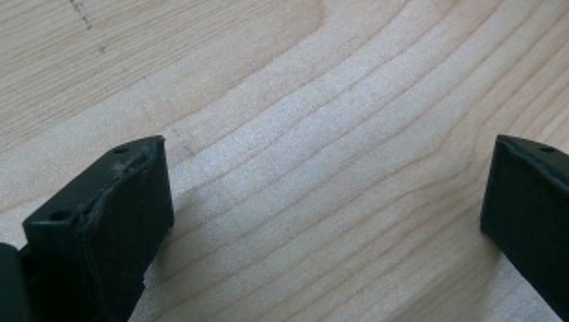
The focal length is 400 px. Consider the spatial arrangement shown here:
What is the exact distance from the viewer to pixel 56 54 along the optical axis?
0.12m

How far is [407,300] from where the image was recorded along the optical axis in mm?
91

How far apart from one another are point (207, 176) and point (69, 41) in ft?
0.21

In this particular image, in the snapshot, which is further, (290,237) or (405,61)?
(405,61)

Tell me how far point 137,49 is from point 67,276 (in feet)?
0.26

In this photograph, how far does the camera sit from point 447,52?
122mm

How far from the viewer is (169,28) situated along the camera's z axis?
128 mm

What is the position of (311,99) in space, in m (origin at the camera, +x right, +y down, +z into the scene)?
(0.008, -0.018, 0.115)

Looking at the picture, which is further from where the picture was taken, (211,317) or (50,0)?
(50,0)

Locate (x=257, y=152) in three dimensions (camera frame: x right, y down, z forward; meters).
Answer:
(-0.007, -0.002, 0.108)

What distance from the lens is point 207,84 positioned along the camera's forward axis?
0.387ft

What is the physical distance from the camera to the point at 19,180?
10.6 cm

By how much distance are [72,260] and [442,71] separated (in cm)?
10.7

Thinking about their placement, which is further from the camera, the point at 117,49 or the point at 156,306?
the point at 117,49

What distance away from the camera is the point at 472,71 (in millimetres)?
119

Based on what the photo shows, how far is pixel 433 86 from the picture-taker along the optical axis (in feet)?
0.38

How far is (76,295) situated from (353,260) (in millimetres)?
59

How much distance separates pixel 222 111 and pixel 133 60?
3.3cm

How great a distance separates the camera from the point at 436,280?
3.65 inches

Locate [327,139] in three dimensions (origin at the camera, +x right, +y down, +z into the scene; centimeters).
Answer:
(1.2, -0.6, 10.9)

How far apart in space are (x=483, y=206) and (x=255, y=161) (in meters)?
0.06
